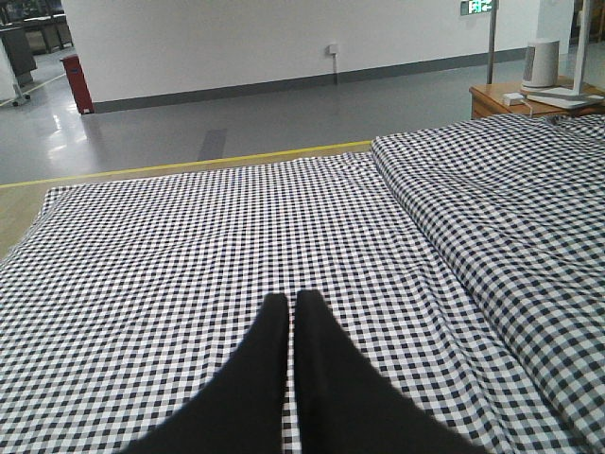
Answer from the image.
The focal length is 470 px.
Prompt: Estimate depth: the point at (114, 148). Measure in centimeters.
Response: Approx. 348.8 centimeters.

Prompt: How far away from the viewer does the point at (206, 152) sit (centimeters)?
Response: Approx. 316.3 centimeters.

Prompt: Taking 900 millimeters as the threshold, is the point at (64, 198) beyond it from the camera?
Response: Yes.

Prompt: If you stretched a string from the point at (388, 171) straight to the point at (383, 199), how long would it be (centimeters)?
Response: Approx. 10.6 centimeters.

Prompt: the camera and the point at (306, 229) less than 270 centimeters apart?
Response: Yes.

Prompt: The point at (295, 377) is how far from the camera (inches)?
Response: Approx. 4.1 inches.

